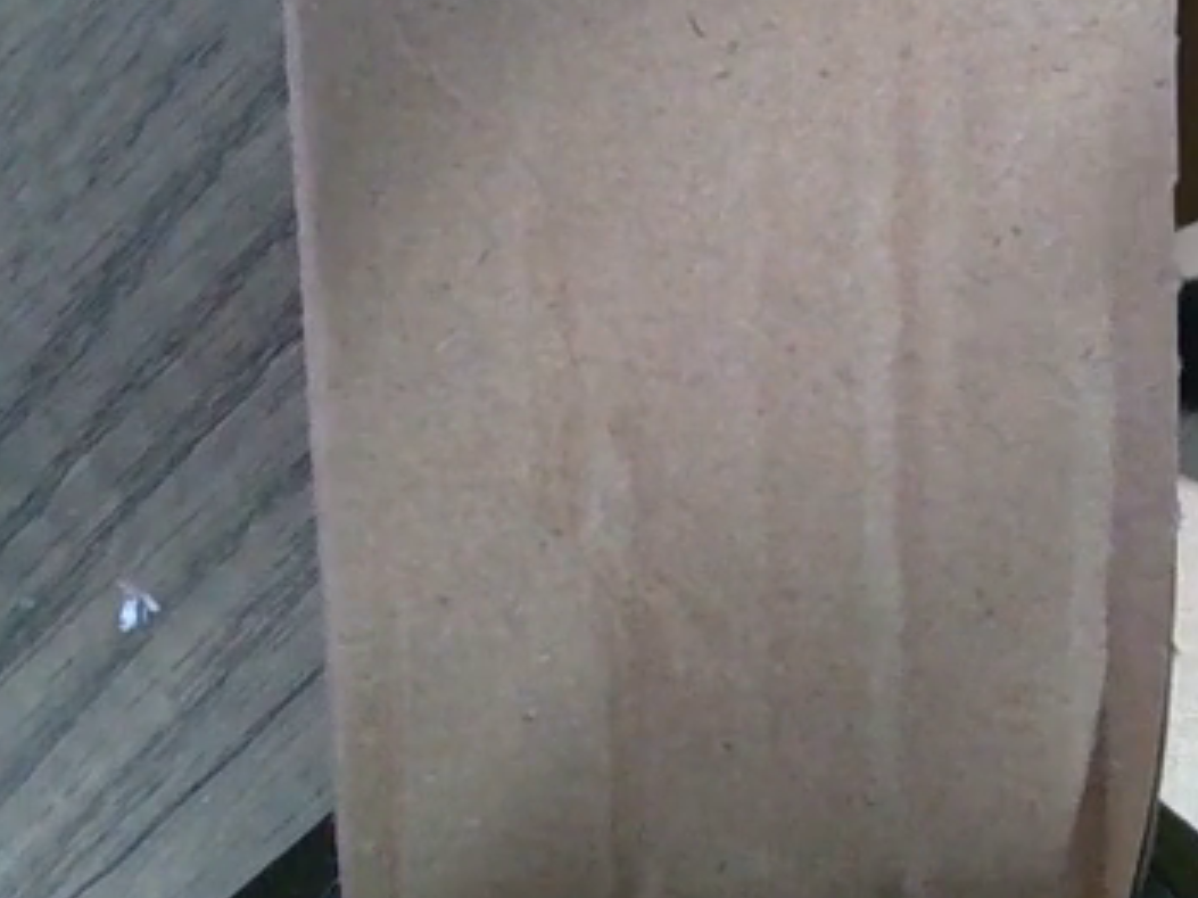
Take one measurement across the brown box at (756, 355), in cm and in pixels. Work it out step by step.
Actual size ≈ 4.6 cm
Edges: (308, 355), (1172, 355)
Size in the image = 1172 - 308 = 864 px
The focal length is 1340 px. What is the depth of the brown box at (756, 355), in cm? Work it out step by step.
Distance from the camera = focal length × actual size / size in the image = 1340 × 4.6 / 864 = 7.1 cm
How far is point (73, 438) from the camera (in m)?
0.166
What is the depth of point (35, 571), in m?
0.167
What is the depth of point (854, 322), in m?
0.072
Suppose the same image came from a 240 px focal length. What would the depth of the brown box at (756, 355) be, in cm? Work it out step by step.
Distance from the camera = focal length × actual size / size in the image = 240 × 4.6 / 864 = 1.3 cm
